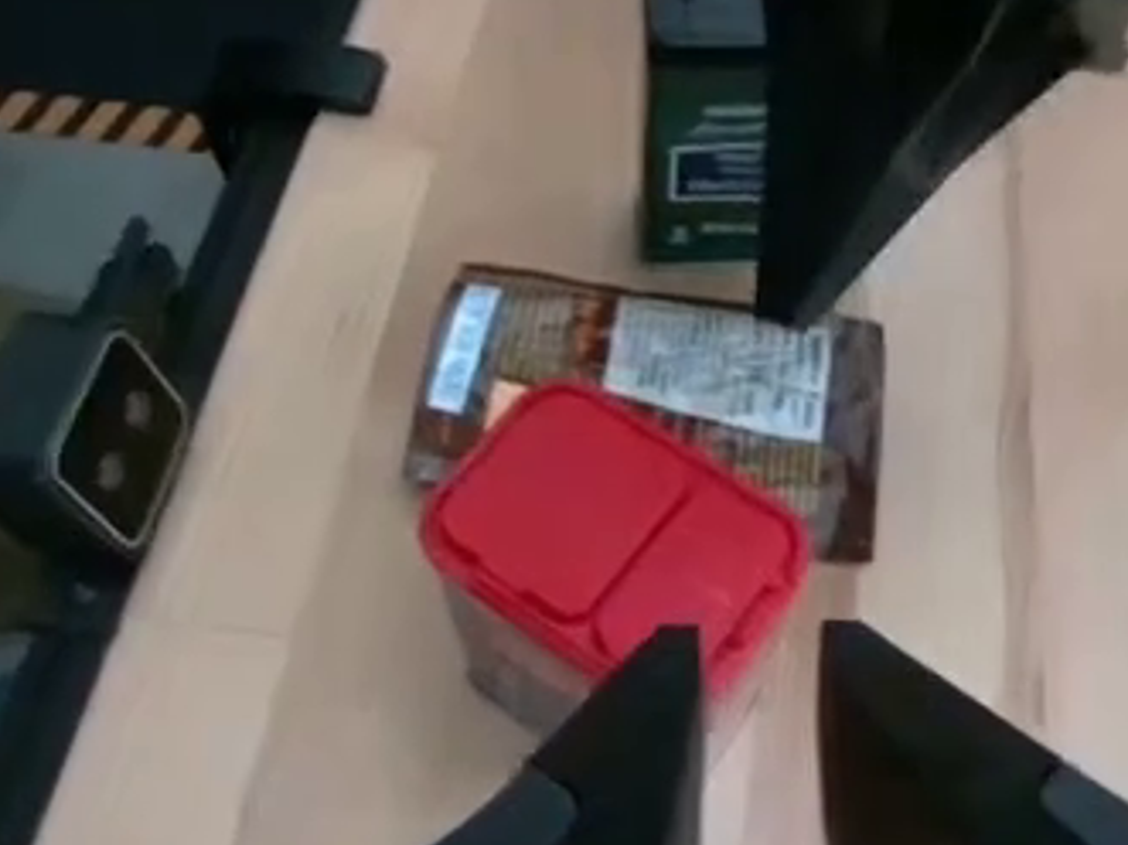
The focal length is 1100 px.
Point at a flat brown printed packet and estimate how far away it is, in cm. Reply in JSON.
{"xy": [652, 366], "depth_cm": 30.2}
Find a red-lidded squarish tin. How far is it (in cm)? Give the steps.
Pixel: (608, 550)
Edges: (451, 473), (754, 665)
Size in the image = sqrt((754 - 451)**2 + (665 - 473)**2) = 359 px
True size ~ 6.6 cm
Distance from the camera = focal length * true size / size in the image = 1100 * 6.6 / 359 = 20.2 cm
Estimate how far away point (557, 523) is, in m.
0.203
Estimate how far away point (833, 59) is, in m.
0.196
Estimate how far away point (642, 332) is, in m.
0.306
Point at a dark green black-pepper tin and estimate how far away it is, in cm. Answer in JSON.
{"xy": [713, 161], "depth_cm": 29.7}
